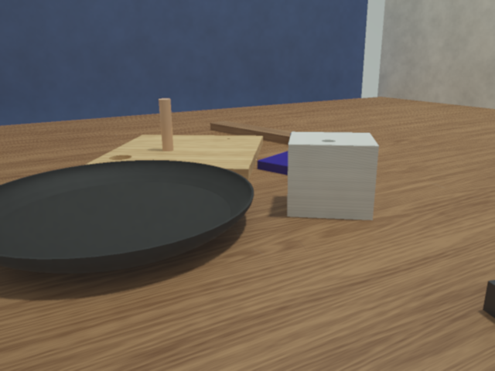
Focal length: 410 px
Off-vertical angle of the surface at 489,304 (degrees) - 0 deg
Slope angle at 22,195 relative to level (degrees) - 39 deg
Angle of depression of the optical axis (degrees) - 18 deg
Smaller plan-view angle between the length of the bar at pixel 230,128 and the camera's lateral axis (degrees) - 47 deg
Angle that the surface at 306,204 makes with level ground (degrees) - 90 deg
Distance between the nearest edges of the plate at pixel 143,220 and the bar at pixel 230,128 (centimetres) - 20 cm
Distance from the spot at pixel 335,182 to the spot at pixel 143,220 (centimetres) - 14 cm
